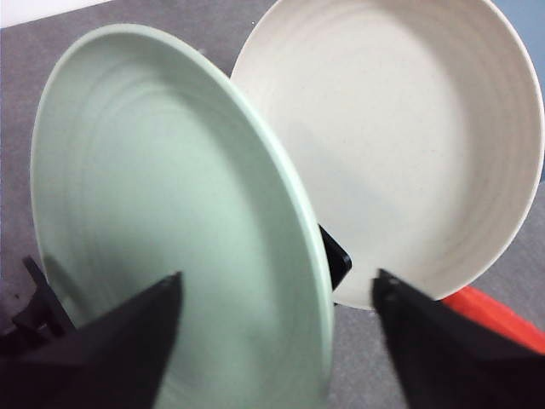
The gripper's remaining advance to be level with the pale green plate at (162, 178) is 0.063 metres.
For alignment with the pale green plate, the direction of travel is left.
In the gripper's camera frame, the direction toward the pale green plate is up.
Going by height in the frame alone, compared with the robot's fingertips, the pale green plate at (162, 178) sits higher.
